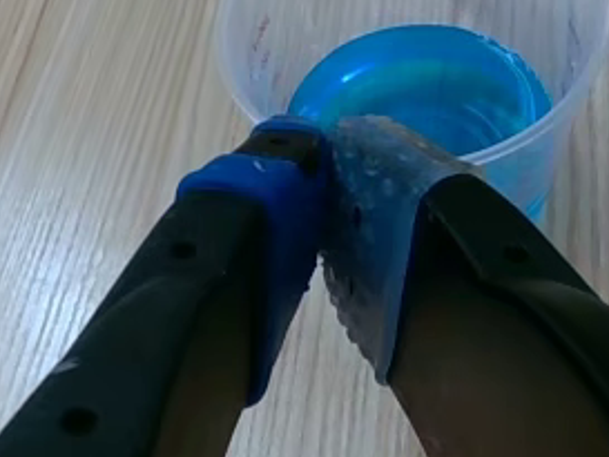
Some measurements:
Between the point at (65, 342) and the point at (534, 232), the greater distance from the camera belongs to the point at (65, 342).
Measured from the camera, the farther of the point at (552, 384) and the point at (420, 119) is the point at (420, 119).
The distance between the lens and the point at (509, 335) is 8.6 centimeters.
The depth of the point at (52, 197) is 30.1 centimeters.
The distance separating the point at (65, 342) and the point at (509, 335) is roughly 21.2 centimeters.
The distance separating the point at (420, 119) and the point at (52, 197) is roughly 12.9 centimeters.
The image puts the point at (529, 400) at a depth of 8.4 centimeters.
